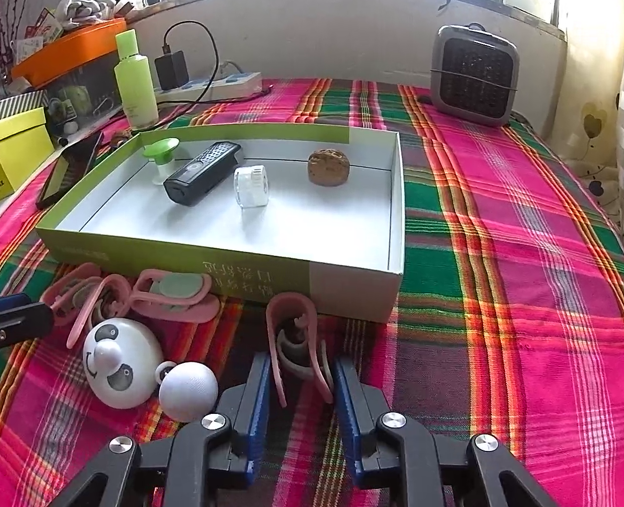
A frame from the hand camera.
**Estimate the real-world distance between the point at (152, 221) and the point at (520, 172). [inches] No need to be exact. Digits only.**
14

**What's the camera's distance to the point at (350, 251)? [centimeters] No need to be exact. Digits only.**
17

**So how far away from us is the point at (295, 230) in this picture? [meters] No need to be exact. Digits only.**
0.19

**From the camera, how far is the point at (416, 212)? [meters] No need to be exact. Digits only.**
0.20

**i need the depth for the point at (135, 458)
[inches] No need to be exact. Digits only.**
2

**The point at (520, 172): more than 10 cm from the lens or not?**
Yes

